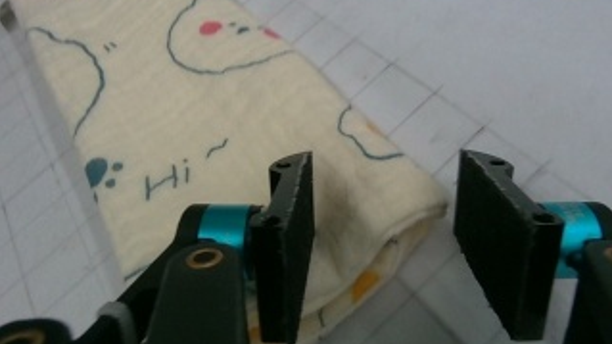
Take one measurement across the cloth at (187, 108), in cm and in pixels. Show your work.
True span ≈ 7.5 cm
Endpoints: (98, 203), (264, 27)
Span in the image = √((264 - 98)² + (203 - 27)²) = 242 px
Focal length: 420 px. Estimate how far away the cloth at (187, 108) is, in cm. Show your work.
Depth = focal length × true span / span in the image = 420 × 7.5 / 242 = 13.0 cm
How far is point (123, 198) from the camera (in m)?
0.116
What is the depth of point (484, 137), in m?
0.117
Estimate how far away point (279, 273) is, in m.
0.067
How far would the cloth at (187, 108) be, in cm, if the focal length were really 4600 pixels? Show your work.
Depth = focal length × true span / span in the image = 4600 × 7.5 / 242 = 142.6 cm
